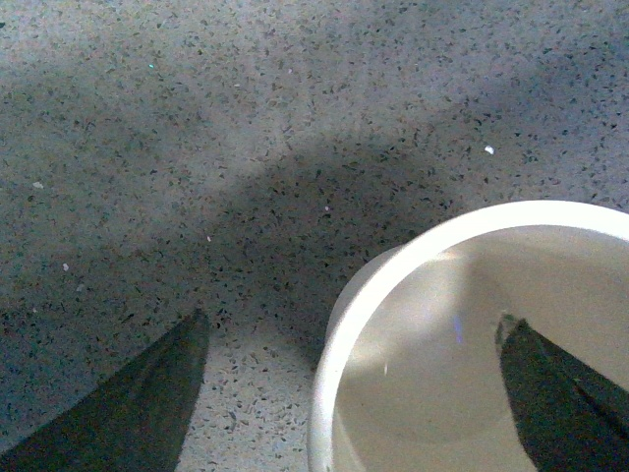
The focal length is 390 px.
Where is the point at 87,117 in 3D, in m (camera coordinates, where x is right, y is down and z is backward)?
(-0.097, -0.053, -0.166)

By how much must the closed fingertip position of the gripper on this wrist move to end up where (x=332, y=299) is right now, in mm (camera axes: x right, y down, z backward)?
(-2, 1, -53)

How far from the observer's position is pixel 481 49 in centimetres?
16.6

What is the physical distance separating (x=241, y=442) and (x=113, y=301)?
75 mm

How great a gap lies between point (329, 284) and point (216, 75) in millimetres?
101

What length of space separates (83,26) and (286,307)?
0.15 meters

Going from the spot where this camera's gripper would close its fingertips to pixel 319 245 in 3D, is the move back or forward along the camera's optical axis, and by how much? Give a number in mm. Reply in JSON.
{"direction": "forward", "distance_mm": 55}

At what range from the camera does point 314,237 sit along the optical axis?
0.516ft

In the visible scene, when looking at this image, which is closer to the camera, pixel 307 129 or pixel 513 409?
pixel 513 409

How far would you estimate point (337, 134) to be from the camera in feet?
0.53

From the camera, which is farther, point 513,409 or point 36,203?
point 36,203

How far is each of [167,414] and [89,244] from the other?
4.14 inches

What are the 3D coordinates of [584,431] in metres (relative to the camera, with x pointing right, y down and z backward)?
(0.050, 0.035, -0.073)

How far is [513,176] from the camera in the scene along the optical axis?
0.521ft

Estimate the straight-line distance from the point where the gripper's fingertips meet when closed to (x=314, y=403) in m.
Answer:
0.03

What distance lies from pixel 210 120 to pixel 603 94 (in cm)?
16.5

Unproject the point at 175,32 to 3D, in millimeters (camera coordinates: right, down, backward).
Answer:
(-61, -91, -170)

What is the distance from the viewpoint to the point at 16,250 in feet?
0.52

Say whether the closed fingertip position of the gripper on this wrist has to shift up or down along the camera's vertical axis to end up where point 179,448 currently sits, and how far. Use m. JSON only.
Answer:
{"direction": "down", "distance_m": 0.026}

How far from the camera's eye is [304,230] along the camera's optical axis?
0.515 ft

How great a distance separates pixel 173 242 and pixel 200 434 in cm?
7.5

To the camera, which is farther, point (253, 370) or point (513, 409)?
point (253, 370)

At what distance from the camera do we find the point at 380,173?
16.0 cm

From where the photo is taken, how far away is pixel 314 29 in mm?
169

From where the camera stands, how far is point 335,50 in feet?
0.55
